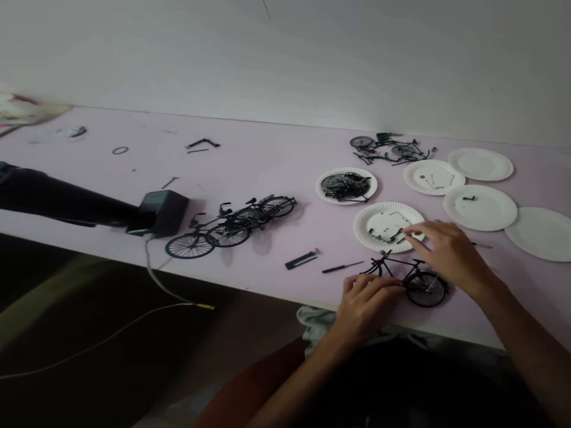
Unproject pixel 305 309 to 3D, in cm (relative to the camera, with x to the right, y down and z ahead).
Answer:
(4.8, 31.9, 50.2)

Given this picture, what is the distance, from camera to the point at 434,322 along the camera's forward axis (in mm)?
236

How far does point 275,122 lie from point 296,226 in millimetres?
543

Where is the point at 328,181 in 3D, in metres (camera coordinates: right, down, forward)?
(0.102, -0.109, 0.473)

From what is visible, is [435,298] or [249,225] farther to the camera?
[249,225]

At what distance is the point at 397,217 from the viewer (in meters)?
0.357

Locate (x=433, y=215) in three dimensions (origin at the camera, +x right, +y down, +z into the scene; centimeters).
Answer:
(30.3, 0.6, 32.7)

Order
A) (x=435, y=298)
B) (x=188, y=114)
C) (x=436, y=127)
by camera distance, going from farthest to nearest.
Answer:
(x=188, y=114), (x=436, y=127), (x=435, y=298)

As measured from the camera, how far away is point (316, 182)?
1.614 feet

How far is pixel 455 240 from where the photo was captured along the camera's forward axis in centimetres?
18.4

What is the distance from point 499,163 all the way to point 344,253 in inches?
19.87

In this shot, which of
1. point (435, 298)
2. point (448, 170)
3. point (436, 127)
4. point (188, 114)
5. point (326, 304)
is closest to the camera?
point (435, 298)

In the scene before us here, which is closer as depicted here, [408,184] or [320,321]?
[408,184]

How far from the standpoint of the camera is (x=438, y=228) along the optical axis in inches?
8.02

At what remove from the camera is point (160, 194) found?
59.1 cm

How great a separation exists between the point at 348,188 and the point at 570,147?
2.281 feet

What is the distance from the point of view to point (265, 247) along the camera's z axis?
45.1cm

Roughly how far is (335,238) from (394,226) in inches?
5.09

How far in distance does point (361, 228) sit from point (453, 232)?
7.56 inches

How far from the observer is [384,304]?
233 mm

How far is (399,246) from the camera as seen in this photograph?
0.316 metres

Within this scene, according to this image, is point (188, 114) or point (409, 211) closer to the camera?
point (409, 211)

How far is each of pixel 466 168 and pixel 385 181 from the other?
0.222 metres
